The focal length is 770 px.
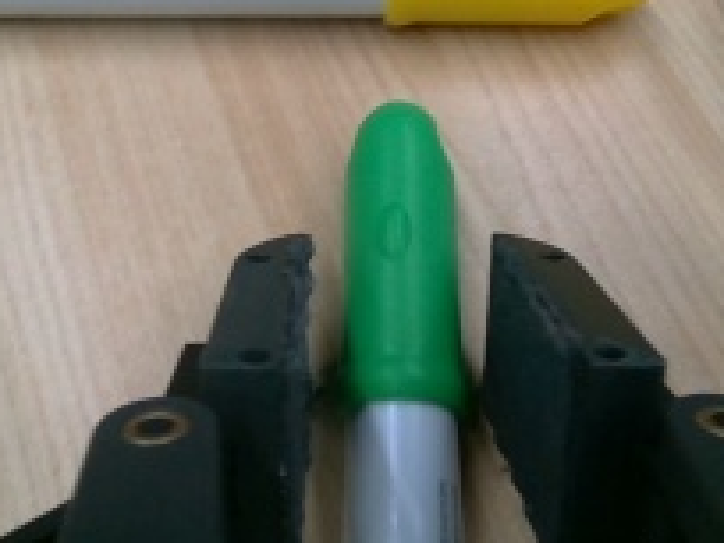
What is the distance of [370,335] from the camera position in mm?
88

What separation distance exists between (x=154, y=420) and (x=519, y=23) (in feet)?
0.337

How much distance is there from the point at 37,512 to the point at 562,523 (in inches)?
2.73

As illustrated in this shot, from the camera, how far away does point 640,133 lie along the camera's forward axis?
0.432 feet

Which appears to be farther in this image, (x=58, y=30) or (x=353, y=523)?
(x=58, y=30)

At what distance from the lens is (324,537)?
0.312 ft

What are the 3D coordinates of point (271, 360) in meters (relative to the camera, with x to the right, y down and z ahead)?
(-0.008, 0.008, 0.069)

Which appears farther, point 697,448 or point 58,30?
point 58,30

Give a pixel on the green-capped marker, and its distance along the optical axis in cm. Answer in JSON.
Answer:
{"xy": [399, 353], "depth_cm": 8.6}

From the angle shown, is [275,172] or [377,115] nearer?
[377,115]

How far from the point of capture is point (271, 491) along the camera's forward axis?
7.1 cm

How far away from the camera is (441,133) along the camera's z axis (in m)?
0.130

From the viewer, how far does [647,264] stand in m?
0.121

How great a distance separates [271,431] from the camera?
69 mm

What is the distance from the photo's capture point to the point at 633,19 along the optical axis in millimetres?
142

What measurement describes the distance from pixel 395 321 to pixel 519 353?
0.014m

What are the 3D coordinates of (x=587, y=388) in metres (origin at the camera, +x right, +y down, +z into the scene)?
(0.020, 0.010, 0.069)

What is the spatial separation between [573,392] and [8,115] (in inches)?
4.17
